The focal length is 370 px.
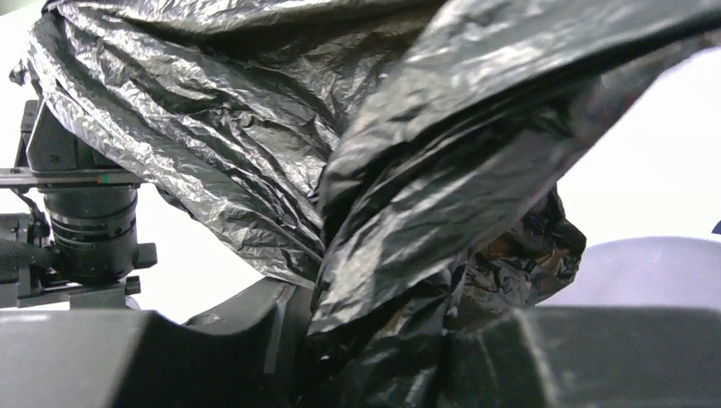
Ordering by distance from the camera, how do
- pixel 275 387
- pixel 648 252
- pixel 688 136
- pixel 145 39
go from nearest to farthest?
pixel 275 387 → pixel 145 39 → pixel 648 252 → pixel 688 136

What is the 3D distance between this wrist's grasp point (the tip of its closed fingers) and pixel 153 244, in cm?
25.3

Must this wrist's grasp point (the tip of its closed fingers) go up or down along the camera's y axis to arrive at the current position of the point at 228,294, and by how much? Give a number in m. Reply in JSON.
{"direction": "down", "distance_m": 0.145}

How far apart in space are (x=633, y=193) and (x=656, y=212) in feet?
0.164

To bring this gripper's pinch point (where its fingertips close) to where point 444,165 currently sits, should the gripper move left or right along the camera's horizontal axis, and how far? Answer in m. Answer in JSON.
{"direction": "right", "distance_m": 0.021}

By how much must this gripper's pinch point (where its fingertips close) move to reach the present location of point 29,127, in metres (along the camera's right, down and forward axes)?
(-0.203, -0.070, 0.080)

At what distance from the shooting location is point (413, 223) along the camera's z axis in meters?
0.073

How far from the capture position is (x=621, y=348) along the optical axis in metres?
0.032

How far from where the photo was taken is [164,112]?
0.123 meters

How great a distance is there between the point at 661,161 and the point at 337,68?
0.663 m

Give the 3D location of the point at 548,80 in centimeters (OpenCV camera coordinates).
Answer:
(3.3, -2.2, 6.3)

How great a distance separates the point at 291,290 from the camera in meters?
0.095

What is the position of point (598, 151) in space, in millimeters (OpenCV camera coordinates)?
(406, -96, 611)

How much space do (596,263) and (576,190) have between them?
35.5 cm

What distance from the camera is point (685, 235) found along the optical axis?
31.4 cm

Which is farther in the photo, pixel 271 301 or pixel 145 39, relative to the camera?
pixel 145 39

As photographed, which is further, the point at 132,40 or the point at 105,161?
the point at 105,161

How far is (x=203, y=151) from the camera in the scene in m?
0.119

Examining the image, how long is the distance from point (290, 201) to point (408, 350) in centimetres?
5.5

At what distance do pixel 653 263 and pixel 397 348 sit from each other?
1.278 feet

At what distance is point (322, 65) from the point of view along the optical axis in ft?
0.365

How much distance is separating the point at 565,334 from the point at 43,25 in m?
0.197

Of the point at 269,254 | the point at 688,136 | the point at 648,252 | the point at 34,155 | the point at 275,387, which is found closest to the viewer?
the point at 275,387

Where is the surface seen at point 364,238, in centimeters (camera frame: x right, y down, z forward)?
(0.2, 0.6, 7.6)

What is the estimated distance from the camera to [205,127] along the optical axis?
11.9 centimetres

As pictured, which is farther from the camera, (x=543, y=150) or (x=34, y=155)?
(x=34, y=155)

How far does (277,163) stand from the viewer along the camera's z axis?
110 millimetres
